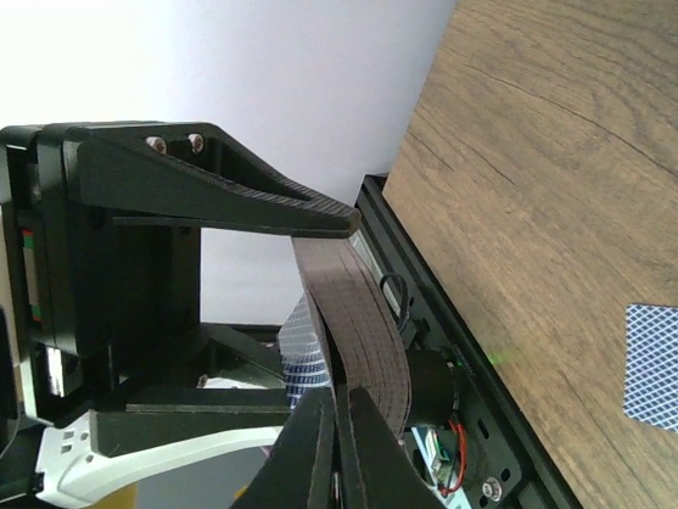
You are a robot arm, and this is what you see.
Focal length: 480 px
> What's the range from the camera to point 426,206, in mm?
The depth is 478 mm.
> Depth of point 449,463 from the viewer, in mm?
I'd say 393 mm.
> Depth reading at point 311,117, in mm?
558 mm.
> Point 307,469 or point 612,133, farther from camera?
That's point 612,133.
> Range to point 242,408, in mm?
Looks like 153 mm.
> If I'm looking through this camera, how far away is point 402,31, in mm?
It's roughly 520 mm from the lens.
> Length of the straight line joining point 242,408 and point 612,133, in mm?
Straight line: 270 mm.
